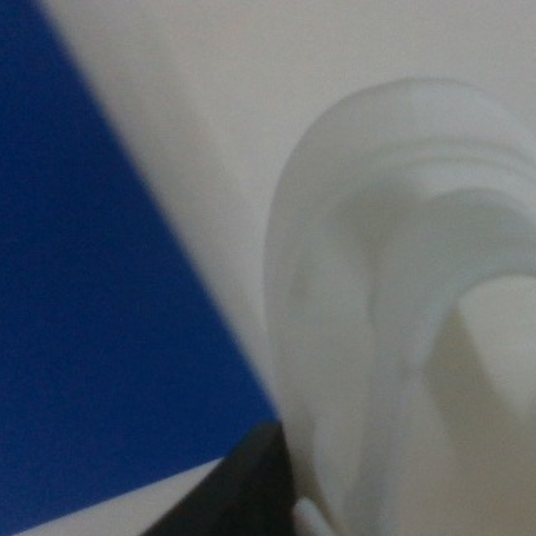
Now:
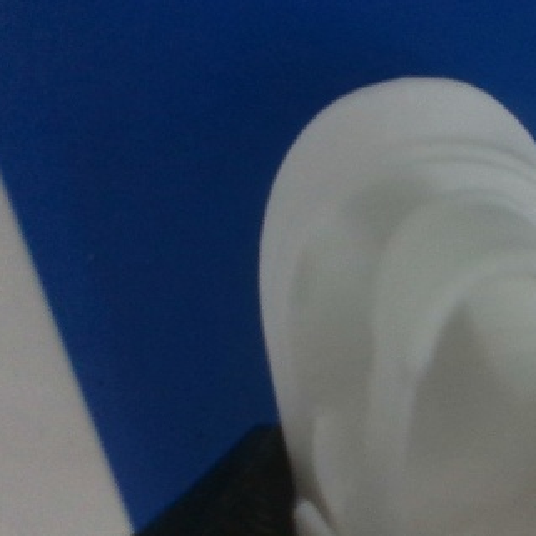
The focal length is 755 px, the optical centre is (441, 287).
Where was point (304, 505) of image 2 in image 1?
moved
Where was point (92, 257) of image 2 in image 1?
out of view
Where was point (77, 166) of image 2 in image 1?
out of view
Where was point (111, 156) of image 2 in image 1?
out of view
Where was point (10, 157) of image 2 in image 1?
out of view
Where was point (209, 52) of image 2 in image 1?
out of view
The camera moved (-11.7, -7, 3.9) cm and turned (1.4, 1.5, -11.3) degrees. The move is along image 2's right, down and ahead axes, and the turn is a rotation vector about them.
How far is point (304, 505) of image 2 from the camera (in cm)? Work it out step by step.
Same point in image 1: it moved, so can't triangulate
Estimated depth ≈ 12.2 cm
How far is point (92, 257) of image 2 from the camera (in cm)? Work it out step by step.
Same point in image 1: out of view, so can't triangulate
Estimated depth ≈ 13.5 cm
